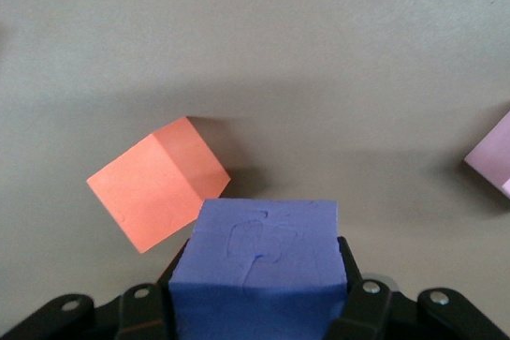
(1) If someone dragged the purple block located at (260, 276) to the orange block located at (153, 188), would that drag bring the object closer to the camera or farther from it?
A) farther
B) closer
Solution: A)
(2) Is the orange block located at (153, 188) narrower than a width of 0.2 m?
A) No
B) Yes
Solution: B)
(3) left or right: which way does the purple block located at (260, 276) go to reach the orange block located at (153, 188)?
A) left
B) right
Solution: A)
